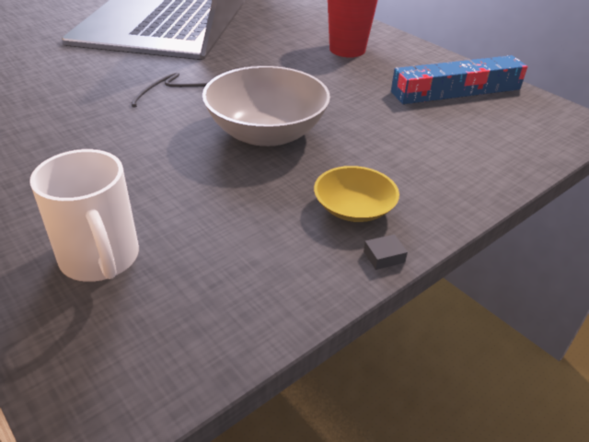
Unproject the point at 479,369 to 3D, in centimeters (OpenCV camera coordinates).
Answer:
(43.9, 35.4, 131.0)

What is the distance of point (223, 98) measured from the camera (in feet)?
2.298

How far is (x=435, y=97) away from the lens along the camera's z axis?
772 mm

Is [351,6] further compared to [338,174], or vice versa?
[351,6]

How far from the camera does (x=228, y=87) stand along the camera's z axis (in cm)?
70.8

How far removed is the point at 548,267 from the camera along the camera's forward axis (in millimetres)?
1253

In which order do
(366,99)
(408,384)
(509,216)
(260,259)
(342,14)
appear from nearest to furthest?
(260,259) < (509,216) < (366,99) < (342,14) < (408,384)

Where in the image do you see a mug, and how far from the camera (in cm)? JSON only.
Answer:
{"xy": [86, 212], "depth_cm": 44.4}

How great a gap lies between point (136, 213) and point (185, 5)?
0.579 m

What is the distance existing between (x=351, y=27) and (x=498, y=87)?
0.236 m

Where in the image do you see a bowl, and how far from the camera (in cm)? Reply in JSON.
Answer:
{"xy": [356, 193], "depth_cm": 59.7}

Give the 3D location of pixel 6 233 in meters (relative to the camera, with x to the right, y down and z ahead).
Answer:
(-0.280, 0.012, 0.536)

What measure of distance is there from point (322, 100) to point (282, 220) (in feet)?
0.635

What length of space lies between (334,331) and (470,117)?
42.1 cm

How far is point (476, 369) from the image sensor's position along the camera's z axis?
4.296 ft

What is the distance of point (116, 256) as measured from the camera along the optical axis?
0.487 metres

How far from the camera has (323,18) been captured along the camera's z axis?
1004 mm

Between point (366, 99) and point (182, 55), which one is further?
point (182, 55)

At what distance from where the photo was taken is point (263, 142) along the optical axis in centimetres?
63.6
